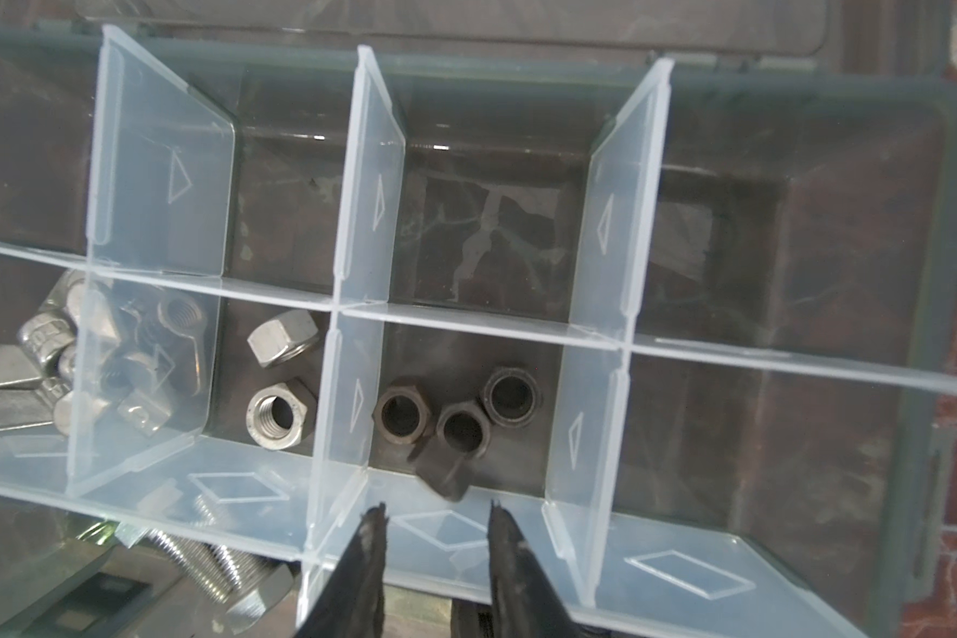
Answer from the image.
Input: Does a push to the right in the image carry the tilted nut at (x=441, y=478) away from or toward the wing nuts at (x=38, y=376)?
Output: Away from
Input: If the wing nuts at (x=38, y=376) switched sides relative to the gripper, would it end up on the camera's right?
Output: Yes
Input: If the image is covered over from the top downward, is the wing nuts at (x=38, y=376) hidden before the tilted nut at (x=441, y=478)?
Output: Yes
